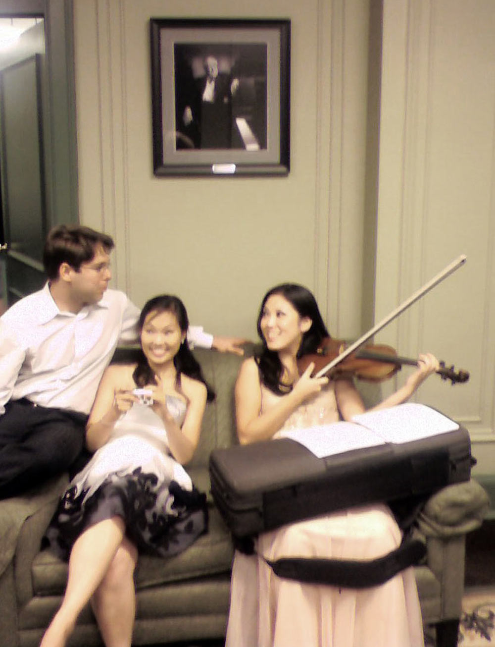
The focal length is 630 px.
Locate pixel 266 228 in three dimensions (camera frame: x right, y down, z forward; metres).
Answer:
(0.08, -0.40, 2.65)

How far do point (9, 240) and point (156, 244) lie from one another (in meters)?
1.18

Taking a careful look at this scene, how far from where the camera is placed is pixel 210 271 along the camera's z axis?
2.66 metres

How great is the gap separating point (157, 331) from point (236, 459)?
1.82 feet

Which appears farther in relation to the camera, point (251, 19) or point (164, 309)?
point (251, 19)

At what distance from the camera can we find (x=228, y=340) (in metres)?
2.33

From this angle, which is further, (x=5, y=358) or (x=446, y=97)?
(x=446, y=97)

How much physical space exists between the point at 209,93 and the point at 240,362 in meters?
1.09

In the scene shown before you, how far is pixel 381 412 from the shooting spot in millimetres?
1888

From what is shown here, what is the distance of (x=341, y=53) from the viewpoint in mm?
2566

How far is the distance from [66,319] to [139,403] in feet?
1.18

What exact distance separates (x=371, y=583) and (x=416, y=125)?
1.74 meters

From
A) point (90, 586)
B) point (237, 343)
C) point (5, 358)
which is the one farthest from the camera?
point (237, 343)

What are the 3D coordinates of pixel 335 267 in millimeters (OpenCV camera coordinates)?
(375, -240, 2699)

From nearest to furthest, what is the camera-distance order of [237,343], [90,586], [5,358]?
[90,586]
[5,358]
[237,343]

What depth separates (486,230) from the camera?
8.45ft

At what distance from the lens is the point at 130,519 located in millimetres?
1691

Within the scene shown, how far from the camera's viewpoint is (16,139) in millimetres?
3002

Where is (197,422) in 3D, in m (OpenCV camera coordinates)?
(-0.16, 0.31, 1.99)

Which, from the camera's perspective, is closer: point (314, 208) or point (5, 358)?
point (5, 358)

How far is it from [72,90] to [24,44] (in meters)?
0.56

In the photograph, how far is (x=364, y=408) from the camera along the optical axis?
2.13 meters

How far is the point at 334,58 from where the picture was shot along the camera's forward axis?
2.57m
